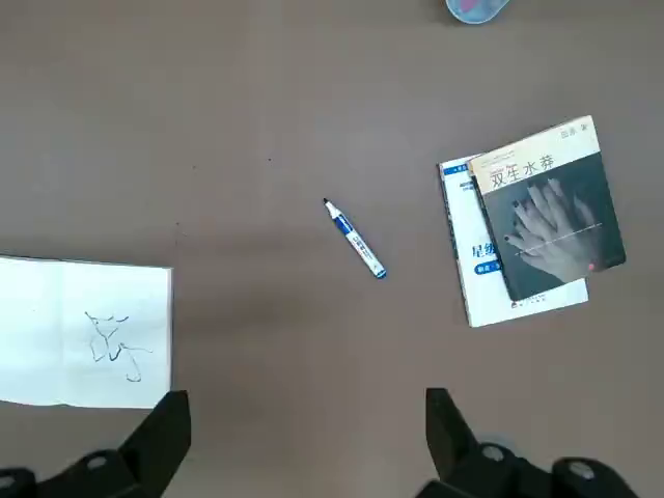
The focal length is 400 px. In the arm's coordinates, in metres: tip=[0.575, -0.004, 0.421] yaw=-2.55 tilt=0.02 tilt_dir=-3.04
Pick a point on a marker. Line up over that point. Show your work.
Marker: pixel (342, 222)
Where the gripper would land: (322, 252)
Gap right in the picture ~ 0.028 m
Gap up in the picture ~ 0.042 m
Picture right, in the arm's axes = (cos(yaw), sin(yaw)) = (cos(-2.55), sin(-2.55)) = (-0.830, -0.558)
Picture up, in the arm's axes = (-sin(yaw), cos(yaw)) = (0.558, -0.830)
Move = gap right * picture right + gap up * picture up = 0.028 * (-0.830, -0.558) + 0.042 * (0.558, -0.830) = (0.000, -0.050) m
New position = tip + move = (0.575, -0.004) + (0.000, -0.050) = (0.575, -0.054) m
Length of the move = sqrt(0.000**2 + (-0.050)**2) = 0.050 m
Lined up already (within 0.02 m)? 0.050 >= 0.02, so no
